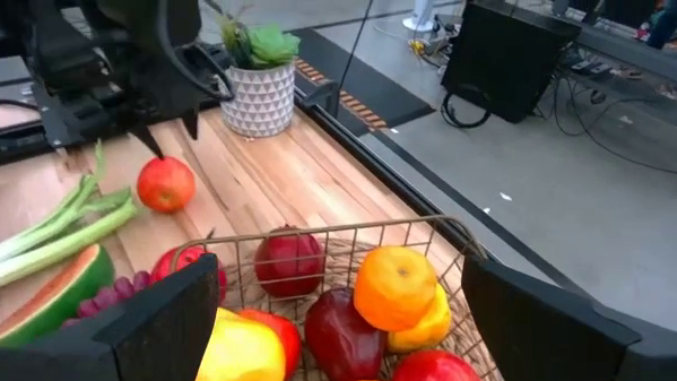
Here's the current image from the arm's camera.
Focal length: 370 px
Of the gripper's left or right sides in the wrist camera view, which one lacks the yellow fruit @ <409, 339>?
left
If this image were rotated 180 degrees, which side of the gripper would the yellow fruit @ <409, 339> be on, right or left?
left
